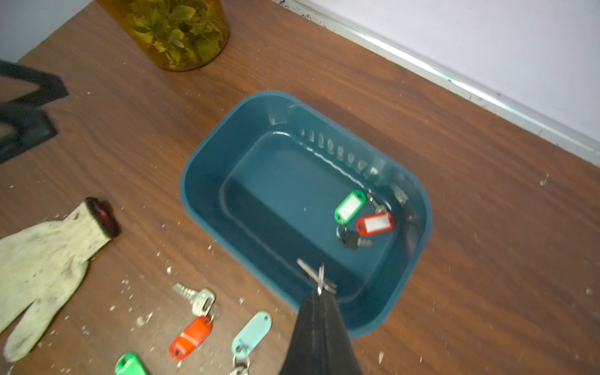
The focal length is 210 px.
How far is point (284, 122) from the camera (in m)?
0.293
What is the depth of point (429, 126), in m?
0.328
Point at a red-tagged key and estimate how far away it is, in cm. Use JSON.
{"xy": [375, 224], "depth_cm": 26.6}
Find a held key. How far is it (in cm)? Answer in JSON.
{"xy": [319, 280], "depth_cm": 24.2}
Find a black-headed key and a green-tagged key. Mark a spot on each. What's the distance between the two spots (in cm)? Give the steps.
Black-headed key: pixel (350, 241), depth: about 26.3 cm
Green-tagged key: pixel (350, 207), depth: about 27.3 cm
Offset in the image plane: about 3.9 cm
Depth offset = 27.3 - 26.3 = 1.0 cm
Straight-line distance = sqrt(offset in the image plane^2 + depth offset^2) = sqrt(3.9^2 + 1.0^2) = 4.0 cm
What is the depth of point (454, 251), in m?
0.266
